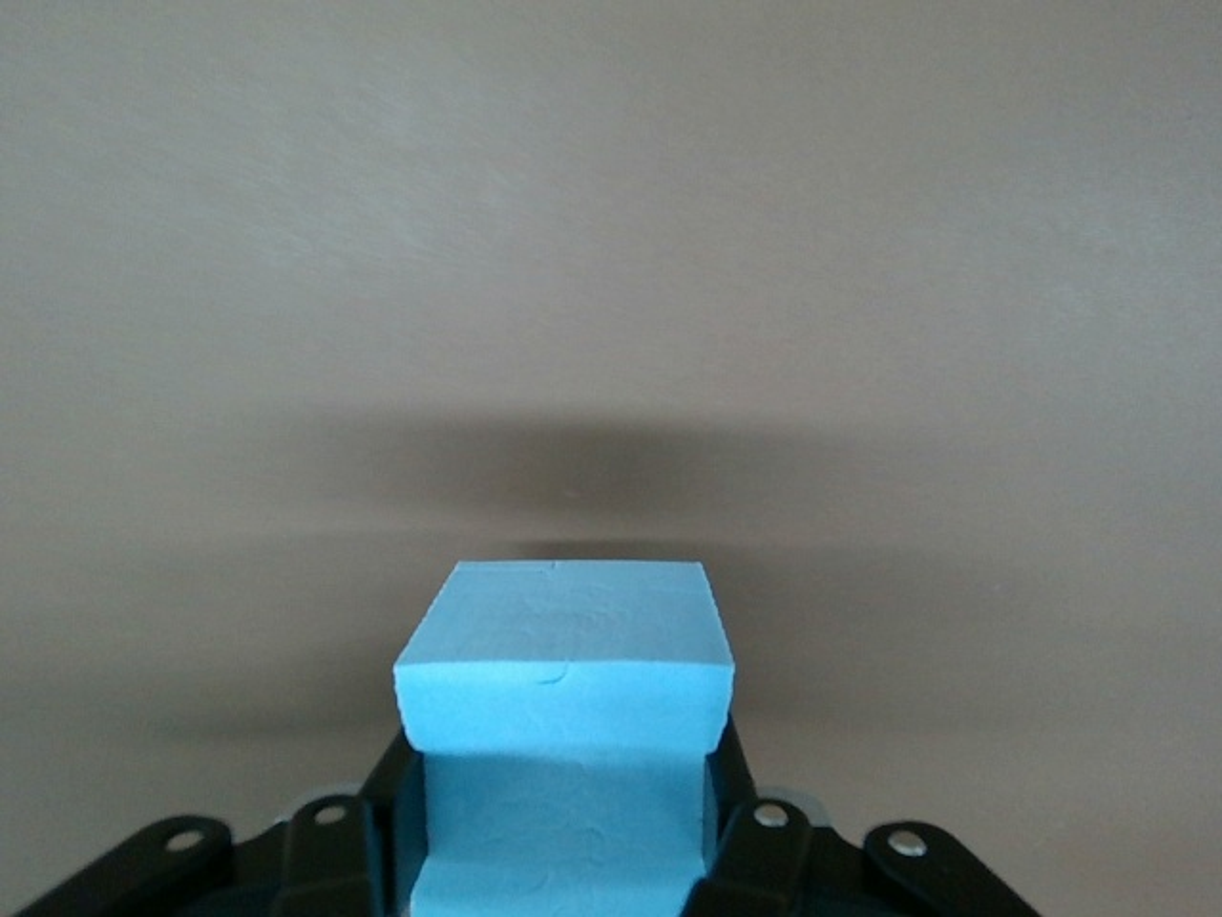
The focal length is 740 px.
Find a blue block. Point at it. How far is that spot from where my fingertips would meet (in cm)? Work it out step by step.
Where the fingertips would meet: at (570, 746), depth ≈ 16.4 cm
Blue block: at (562, 686), depth ≈ 14.1 cm
Ahead = object depth − fingertip depth = 14.1 − 16.4 = -2.3 cm
Right of the fingertips ≈ 0.0 cm
Down from the fingertips ≈ -2.0 cm
Total distance = √(ahead² + right² + down²) = √((-2.3)² + 0.0² + (-2.0)²) = 3.0 cm
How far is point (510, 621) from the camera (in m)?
0.157
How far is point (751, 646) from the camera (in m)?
0.251
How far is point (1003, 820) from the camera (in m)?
0.276
